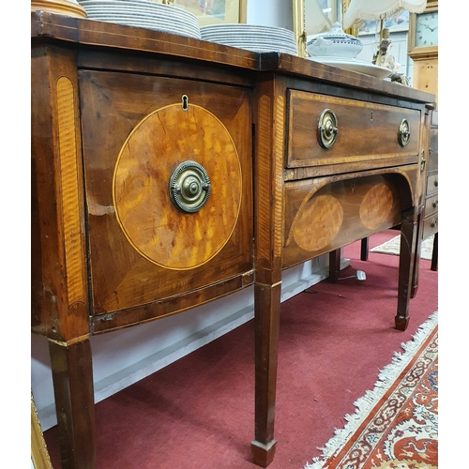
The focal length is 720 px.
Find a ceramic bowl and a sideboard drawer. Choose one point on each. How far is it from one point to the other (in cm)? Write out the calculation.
Ceramic bowl: at (334, 44), depth ≈ 227.3 cm
Sideboard drawer: at (146, 202), depth ≈ 142.9 cm
Gap in the image plane ≈ 72.6 cm
Depth gap = 227.3 - 142.9 = 84.4 cm
Distance = √(gap in the image plane² + depth gap²) = √(72.6² + 84.4²) = 111.3 cm
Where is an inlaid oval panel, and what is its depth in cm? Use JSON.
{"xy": [154, 186], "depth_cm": 143.5}
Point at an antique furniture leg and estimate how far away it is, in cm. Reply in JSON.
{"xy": [264, 370], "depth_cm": 175.1}
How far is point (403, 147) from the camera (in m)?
2.309
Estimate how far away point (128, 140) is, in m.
1.391
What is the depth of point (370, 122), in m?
2.025
